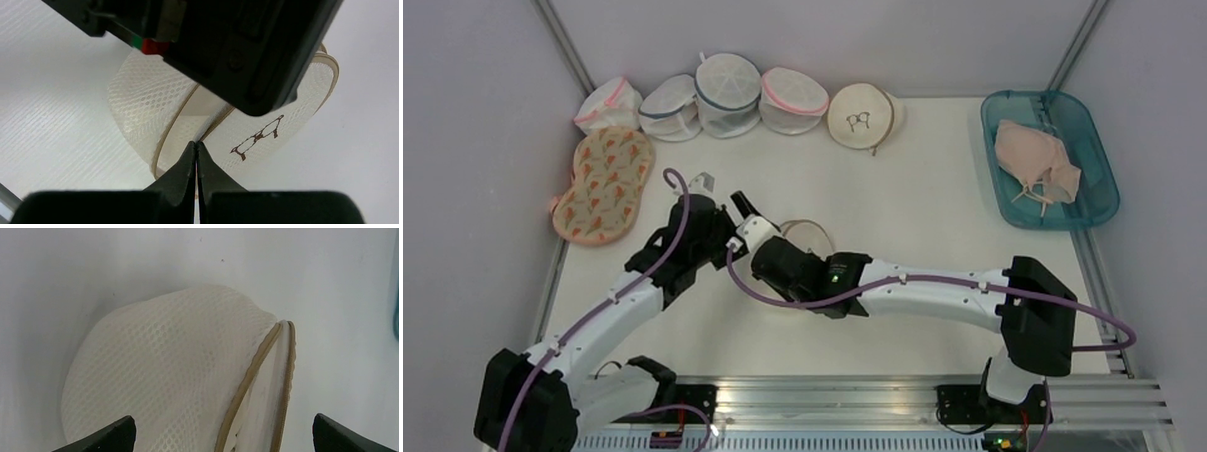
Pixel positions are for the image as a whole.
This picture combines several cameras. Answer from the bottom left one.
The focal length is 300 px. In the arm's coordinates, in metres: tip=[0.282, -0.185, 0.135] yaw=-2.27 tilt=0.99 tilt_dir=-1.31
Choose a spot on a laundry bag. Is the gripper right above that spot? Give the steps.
Laundry bag: pixel (158, 397)
Going straight down, the gripper lands at: (151, 400)
Error right in the picture ~ 0.005 m
Error up in the picture ~ 0.002 m
Picture right, in the arm's axes = (cos(yaw), sin(yaw)) = (cos(-2.27), sin(-2.27)) = (-0.644, -0.765)
Picture up, in the arm's axes = (-sin(yaw), cos(yaw)) = (0.765, -0.644)
Move = error right * picture right + error up * picture up = 0.005 * (-0.644, -0.765) + 0.002 * (0.765, -0.644) = (-0.002, -0.005) m
Target = tip + move = (0.282, -0.185) + (-0.002, -0.005) = (0.280, -0.190) m
Distance to move = sqrt((-0.002)**2 + (-0.005)**2) = 0.005 m
Lined up (within 0.02 m)? 0.005 < 0.02, so yes
